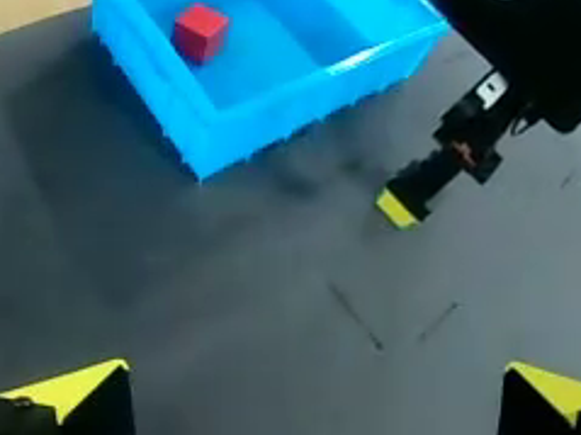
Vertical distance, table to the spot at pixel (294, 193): 0.0 centimeters
